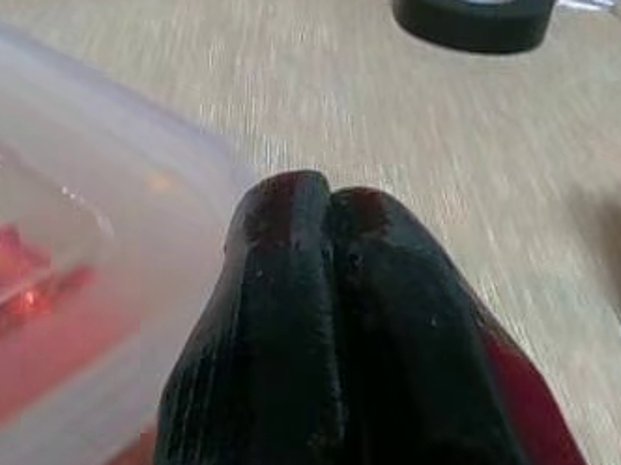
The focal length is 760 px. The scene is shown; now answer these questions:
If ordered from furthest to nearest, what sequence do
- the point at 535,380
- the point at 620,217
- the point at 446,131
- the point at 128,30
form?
the point at 128,30, the point at 446,131, the point at 620,217, the point at 535,380

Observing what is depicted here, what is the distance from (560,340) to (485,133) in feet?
0.34

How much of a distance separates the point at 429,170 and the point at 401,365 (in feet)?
0.61

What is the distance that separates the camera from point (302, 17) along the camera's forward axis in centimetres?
33.5

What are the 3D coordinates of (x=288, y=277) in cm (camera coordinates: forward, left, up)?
(7.0, 0.2, -0.4)

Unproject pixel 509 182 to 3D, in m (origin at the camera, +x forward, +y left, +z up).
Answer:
(0.244, -0.063, 0.017)

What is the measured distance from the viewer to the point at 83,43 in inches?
11.73

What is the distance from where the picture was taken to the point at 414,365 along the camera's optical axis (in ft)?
0.21

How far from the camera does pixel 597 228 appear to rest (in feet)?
0.74

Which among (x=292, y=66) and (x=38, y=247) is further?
(x=292, y=66)

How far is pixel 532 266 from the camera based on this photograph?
0.688 ft

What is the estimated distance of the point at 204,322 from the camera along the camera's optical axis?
7.1cm

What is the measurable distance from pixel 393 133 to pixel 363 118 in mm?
14

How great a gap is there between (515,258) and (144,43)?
6.91 inches

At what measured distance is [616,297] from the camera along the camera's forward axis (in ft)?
0.66

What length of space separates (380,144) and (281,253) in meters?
0.19

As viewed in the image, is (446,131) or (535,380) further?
(446,131)

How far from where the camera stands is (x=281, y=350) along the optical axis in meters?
0.06

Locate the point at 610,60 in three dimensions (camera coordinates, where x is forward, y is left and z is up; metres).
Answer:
(0.331, -0.131, 0.076)

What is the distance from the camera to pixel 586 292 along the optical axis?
0.20 metres

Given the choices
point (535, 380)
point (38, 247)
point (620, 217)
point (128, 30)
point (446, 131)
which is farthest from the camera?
point (128, 30)

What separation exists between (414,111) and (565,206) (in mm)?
69

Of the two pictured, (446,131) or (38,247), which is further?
(446,131)
